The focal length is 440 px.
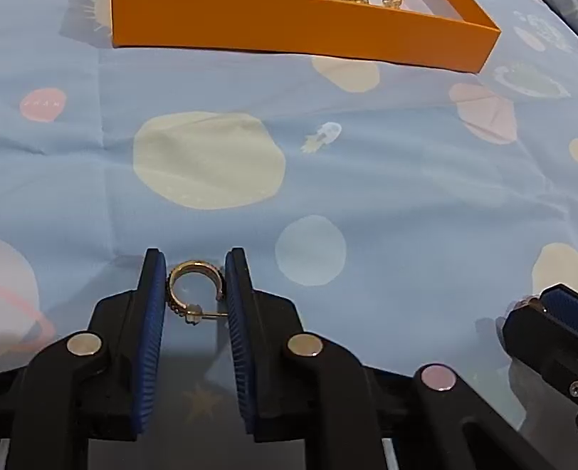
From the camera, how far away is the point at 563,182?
0.202m

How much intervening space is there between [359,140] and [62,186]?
0.115m

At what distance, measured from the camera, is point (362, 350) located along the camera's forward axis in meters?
0.132

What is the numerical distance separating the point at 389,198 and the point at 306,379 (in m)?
0.098

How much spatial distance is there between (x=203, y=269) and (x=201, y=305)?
0.45 inches

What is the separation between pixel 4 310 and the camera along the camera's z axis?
0.107 m

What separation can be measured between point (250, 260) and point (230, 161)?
0.130 feet

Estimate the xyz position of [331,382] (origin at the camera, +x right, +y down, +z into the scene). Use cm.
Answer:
(0.9, 2.7, 7.7)

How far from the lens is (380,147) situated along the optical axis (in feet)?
0.579

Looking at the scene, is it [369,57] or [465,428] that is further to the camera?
[369,57]

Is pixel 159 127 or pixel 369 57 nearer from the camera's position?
pixel 159 127

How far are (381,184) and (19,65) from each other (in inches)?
6.27

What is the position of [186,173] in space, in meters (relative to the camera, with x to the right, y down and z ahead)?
(-0.035, -0.021, 0.147)

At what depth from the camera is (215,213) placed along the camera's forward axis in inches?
5.61

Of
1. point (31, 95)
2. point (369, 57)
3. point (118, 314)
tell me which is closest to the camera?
point (118, 314)

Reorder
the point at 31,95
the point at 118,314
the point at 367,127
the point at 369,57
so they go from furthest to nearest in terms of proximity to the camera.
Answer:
the point at 369,57
the point at 367,127
the point at 31,95
the point at 118,314

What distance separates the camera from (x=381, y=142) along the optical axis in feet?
0.585

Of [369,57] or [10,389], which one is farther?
[369,57]

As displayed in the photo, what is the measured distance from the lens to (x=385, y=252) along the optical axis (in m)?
0.152

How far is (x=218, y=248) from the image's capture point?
136mm

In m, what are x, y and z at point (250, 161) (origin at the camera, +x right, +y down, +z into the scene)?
(-0.014, -0.027, 0.157)

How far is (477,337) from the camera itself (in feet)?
0.468

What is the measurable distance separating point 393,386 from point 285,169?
95 millimetres
